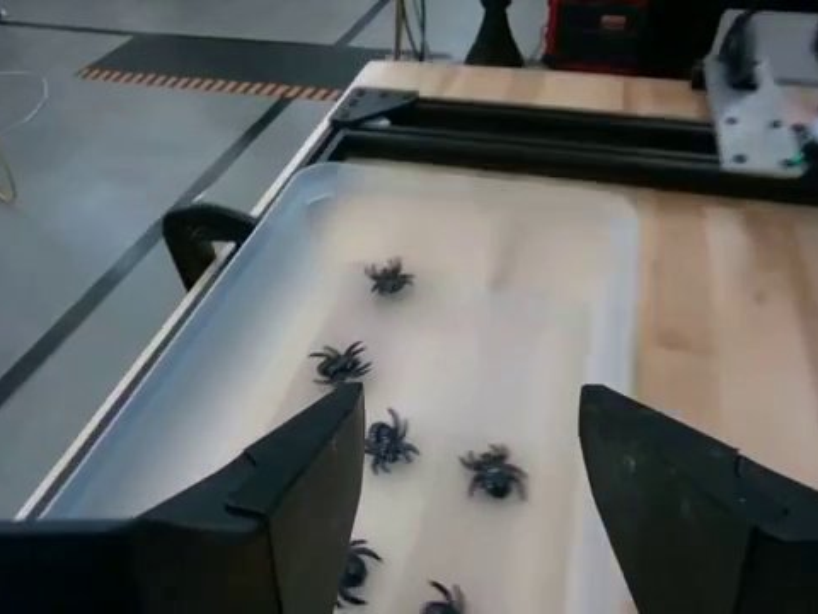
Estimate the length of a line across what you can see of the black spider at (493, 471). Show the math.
Physical span ≈ 2.4 cm
Endpoints: (493, 446), (493, 497)
Span in pixels = 497 - 446 = 51 px
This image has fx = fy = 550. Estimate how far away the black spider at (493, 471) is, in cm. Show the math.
Depth = focal length × physical span / span in pixels = 550 × 2.4 / 51 = 25.9 cm
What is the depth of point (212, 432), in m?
0.261
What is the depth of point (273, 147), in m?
2.089
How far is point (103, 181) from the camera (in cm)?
199.9
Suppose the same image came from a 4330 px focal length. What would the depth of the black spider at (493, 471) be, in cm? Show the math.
Depth = focal length × physical span / span in pixels = 4330 × 2.4 / 51 = 203.8 cm
